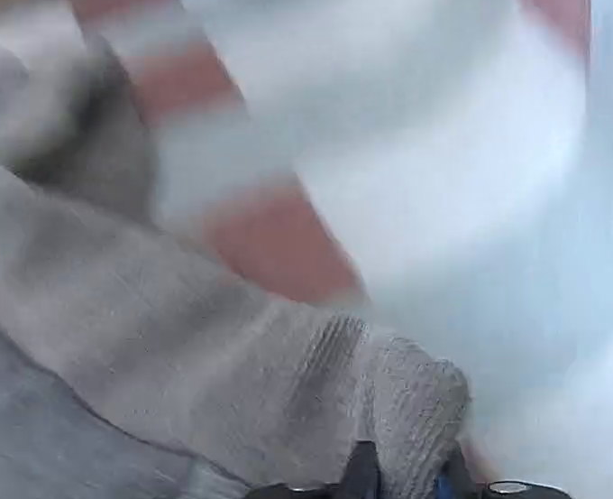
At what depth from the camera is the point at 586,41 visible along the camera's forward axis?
23.5 centimetres

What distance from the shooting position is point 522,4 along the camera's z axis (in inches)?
10.72

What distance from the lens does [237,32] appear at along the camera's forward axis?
34.4cm

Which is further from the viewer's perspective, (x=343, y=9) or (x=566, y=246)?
(x=343, y=9)

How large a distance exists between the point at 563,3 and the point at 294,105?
0.12 metres

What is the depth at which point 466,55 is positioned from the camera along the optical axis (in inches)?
11.28

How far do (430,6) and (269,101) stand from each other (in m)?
0.10

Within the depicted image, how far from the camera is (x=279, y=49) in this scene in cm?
32.7

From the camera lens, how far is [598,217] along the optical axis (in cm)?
21.7

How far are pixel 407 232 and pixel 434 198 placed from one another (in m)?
0.02

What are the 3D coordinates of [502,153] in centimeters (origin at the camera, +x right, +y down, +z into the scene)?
(7.5, -3.8, 24.9)

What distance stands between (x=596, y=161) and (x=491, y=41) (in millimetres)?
86

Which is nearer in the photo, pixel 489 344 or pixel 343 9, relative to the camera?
pixel 489 344

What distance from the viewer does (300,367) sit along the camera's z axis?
150mm

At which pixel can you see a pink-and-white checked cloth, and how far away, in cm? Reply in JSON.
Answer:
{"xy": [600, 88], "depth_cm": 22.8}

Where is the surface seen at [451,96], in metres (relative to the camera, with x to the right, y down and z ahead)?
(0.060, -0.066, 0.276)

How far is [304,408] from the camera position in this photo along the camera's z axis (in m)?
0.15
